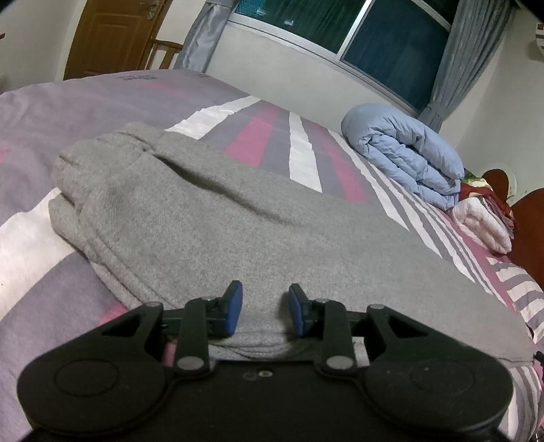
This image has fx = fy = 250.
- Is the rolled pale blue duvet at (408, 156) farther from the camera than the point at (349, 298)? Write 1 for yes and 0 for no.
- 1
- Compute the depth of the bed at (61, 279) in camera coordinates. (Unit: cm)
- around 10.5 cm
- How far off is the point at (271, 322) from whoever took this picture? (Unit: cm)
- around 13.6 cm
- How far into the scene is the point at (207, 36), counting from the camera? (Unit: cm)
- around 117.6 cm
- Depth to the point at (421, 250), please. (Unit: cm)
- around 32.0 cm
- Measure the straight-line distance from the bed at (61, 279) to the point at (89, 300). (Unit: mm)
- around 22 mm
